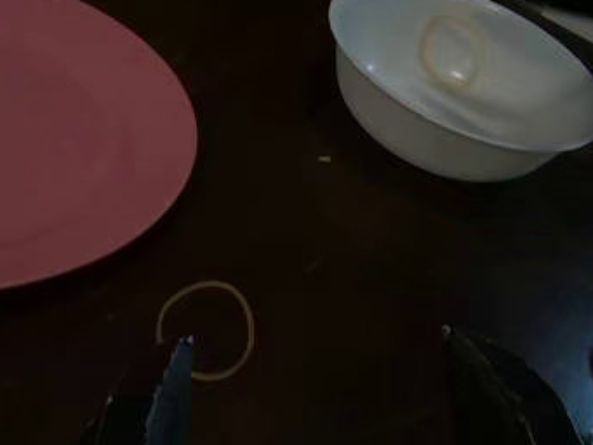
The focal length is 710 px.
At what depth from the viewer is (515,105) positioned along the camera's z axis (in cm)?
42.7

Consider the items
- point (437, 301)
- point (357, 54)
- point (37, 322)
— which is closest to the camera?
point (37, 322)

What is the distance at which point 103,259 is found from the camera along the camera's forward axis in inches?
10.21

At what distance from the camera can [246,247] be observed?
302 mm

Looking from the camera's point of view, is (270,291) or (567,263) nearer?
(270,291)

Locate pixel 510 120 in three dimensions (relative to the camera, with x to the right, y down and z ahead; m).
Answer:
(0.124, -0.058, 0.424)

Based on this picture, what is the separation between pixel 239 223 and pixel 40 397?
0.119 meters

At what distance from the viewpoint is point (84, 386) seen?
0.762 feet

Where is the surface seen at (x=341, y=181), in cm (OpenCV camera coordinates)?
(2.2, -2.0, 35.4)

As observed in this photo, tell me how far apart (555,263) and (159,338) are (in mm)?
205

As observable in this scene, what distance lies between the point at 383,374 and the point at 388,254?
6.8cm

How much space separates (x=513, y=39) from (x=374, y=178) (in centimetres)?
14.5

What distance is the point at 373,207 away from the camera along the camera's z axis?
0.345 m

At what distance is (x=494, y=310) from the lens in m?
0.320

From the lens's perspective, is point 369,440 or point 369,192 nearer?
point 369,440

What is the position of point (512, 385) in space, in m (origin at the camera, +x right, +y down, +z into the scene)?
(0.025, 0.019, 0.084)

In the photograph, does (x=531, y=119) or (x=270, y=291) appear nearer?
(x=270, y=291)

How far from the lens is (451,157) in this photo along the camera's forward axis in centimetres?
35.9

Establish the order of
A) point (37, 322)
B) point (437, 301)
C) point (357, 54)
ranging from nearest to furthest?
point (37, 322) → point (437, 301) → point (357, 54)

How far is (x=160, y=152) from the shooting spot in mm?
315

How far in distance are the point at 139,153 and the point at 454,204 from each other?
0.160 m

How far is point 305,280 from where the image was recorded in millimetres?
297

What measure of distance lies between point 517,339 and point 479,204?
0.284 ft
